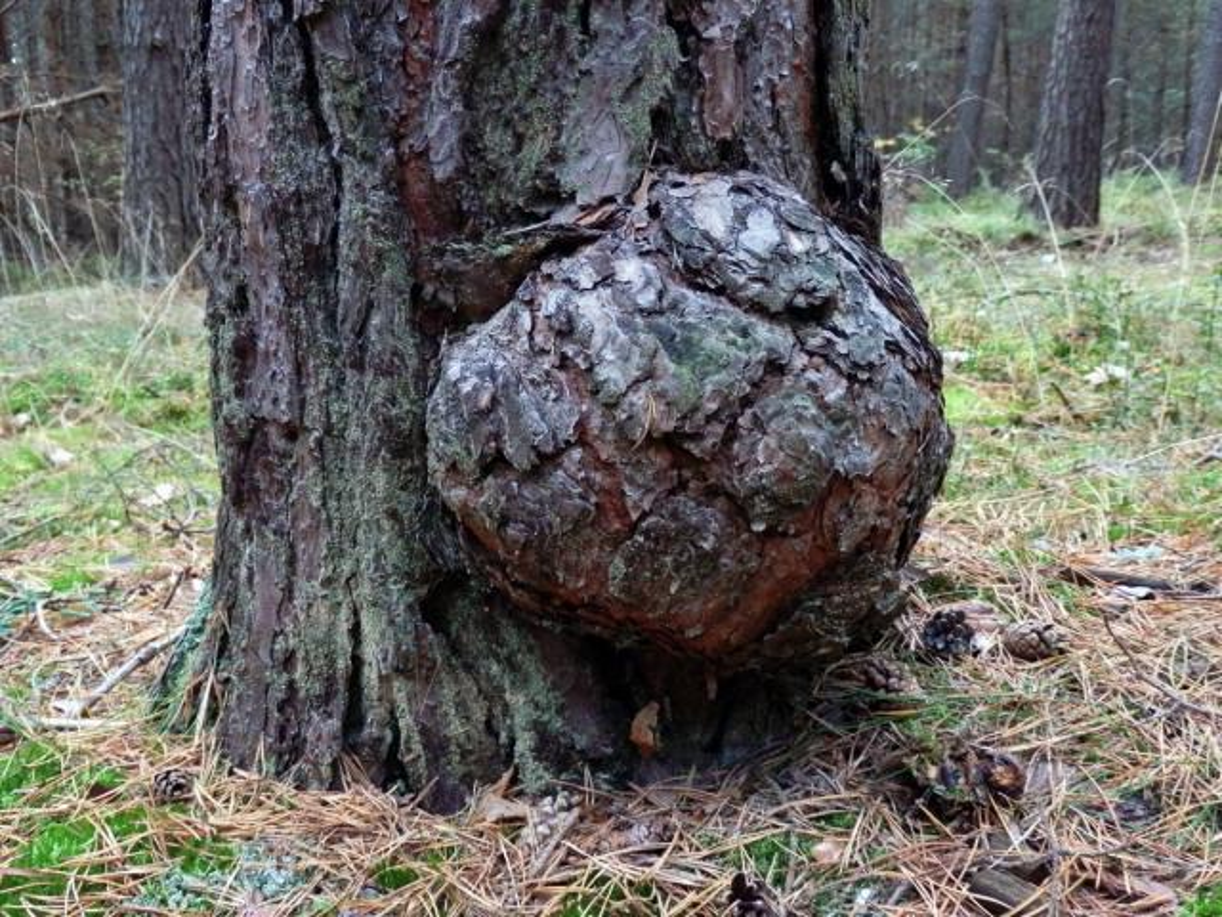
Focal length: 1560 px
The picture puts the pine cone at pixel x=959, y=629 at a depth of 912 mm.
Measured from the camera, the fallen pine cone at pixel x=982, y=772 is 761 mm away.
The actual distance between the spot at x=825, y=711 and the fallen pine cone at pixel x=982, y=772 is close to 100 mm.
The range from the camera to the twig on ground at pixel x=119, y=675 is 951 mm.
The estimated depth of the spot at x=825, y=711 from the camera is 833 mm.
